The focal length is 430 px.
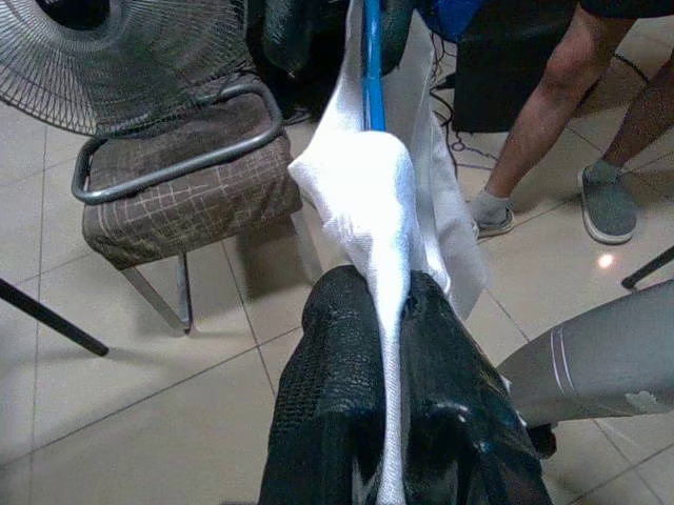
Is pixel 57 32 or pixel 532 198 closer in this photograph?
pixel 57 32

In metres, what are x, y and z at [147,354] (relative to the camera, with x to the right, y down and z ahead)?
(-0.483, 0.246, 1.069)

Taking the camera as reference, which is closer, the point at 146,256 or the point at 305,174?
the point at 305,174

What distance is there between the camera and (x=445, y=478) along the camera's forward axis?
5.9 centimetres

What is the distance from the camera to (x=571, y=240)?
109.5cm

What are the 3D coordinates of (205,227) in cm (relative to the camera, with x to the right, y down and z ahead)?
(-26.2, -5.5, 83.2)

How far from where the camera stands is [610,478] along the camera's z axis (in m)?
0.815

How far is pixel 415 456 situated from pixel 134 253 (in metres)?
0.860

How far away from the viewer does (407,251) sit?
77 millimetres

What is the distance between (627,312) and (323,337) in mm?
384

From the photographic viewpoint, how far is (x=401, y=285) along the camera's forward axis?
2.85 inches

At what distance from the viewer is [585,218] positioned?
109.8 cm

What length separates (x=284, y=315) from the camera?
1.082 metres

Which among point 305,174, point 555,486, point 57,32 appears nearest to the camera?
point 305,174

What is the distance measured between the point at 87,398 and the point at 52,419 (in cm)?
8.9

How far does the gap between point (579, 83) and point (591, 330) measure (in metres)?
0.614

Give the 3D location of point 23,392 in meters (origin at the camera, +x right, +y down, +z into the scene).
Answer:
(-0.791, 0.341, 1.063)

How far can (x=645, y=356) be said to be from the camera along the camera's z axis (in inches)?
13.27

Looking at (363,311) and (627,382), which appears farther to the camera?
(627,382)

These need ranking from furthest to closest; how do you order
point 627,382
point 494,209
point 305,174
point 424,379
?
point 494,209 > point 627,382 > point 305,174 > point 424,379

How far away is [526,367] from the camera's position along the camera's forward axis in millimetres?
474

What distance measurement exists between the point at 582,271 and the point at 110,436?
1.179m

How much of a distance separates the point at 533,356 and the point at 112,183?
0.767 m
